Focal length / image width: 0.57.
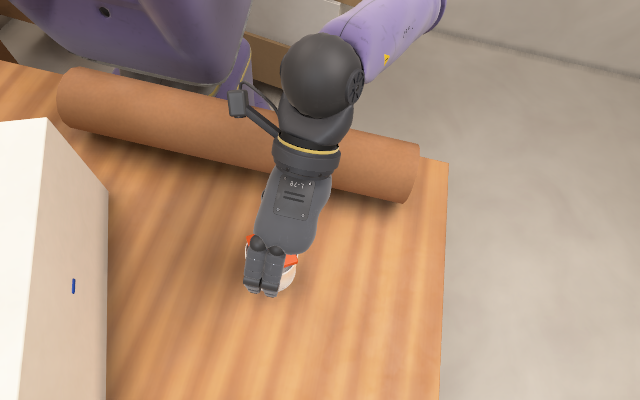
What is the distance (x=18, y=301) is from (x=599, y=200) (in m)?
1.95

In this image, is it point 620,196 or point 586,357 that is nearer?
point 586,357

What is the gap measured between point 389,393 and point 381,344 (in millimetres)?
62

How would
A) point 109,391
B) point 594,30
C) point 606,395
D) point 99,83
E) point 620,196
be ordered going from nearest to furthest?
1. point 109,391
2. point 99,83
3. point 606,395
4. point 620,196
5. point 594,30

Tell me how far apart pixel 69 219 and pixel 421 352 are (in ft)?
1.60

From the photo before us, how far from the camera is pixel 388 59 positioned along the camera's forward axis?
1.149ft

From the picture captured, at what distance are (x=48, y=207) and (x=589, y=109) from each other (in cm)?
223.7

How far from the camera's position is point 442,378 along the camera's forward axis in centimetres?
120.4

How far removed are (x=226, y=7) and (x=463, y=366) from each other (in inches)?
49.02

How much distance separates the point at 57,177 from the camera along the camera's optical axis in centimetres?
42.9

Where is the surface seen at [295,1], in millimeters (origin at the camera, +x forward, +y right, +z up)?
(1217, -80, 651)

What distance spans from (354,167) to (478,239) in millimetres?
1081

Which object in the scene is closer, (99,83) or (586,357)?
(99,83)

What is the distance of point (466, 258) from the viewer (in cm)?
140.9

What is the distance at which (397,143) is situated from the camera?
57.0 centimetres

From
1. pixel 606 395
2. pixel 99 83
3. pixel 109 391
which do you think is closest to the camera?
pixel 109 391

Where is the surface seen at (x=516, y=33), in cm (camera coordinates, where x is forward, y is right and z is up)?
(192.3, 101.8, 86.2)

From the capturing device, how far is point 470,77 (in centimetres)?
186.9

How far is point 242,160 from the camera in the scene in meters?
0.57

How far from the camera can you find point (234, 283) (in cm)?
54.2

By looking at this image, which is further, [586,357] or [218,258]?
[586,357]

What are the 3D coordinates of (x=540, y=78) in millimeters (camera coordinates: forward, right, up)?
(1921, 1141, 629)

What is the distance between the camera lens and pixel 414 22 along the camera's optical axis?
0.38 m
